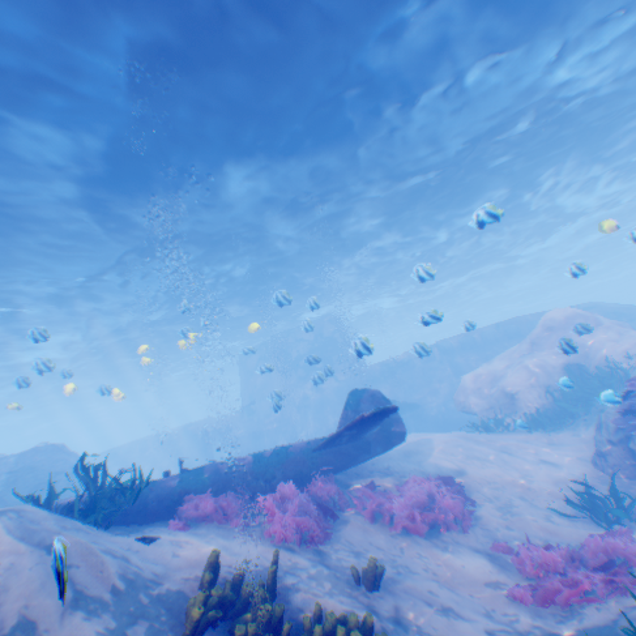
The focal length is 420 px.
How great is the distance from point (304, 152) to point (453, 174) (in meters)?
8.21

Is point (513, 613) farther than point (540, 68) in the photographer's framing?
No

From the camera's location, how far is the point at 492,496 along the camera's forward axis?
10971mm

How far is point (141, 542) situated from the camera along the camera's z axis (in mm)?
6707

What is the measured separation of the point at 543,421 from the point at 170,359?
33.2 meters

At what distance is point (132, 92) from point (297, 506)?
34.9 feet

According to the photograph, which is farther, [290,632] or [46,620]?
[290,632]

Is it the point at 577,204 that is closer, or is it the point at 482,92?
the point at 482,92

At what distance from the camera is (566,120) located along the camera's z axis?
17980 mm

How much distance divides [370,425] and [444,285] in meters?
33.3

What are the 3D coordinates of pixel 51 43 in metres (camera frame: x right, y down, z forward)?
(-5.67, -5.82, 8.56)

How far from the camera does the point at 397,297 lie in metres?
40.5

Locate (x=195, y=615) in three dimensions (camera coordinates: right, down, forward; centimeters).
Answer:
(-147, 355, 479)

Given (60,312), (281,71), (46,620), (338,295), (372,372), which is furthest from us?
(338,295)

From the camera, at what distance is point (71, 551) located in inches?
208

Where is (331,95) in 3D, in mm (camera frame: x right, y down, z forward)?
(340, -6550, 12573)

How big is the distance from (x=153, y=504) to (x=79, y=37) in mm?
10134

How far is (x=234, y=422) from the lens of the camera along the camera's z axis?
29568 millimetres

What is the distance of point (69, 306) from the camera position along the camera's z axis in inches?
845

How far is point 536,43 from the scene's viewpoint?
13141mm

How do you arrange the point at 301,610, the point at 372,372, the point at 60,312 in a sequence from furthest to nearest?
the point at 372,372, the point at 60,312, the point at 301,610

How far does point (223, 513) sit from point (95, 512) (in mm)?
2541

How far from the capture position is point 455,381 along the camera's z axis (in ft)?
85.4
